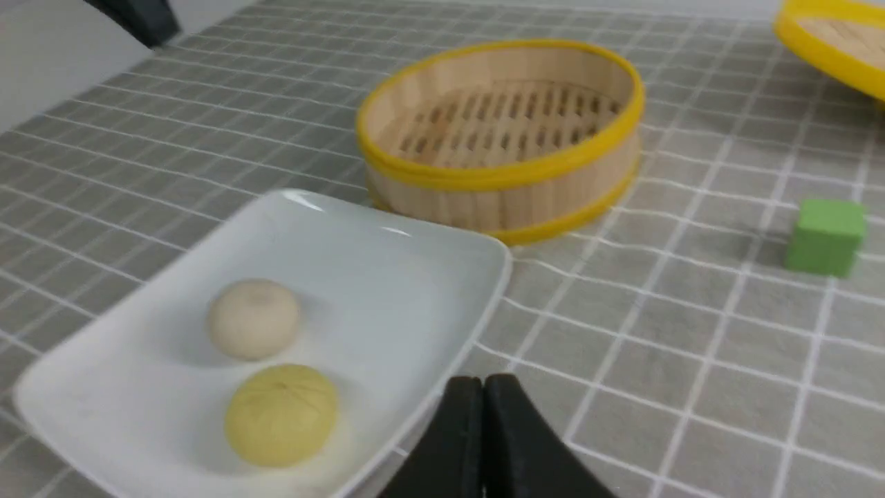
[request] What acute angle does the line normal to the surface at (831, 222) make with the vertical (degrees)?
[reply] ~3 degrees
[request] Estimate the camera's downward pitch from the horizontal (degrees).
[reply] ~37 degrees
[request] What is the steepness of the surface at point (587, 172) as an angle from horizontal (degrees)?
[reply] ~87 degrees
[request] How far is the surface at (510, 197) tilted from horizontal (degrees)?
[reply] ~86 degrees
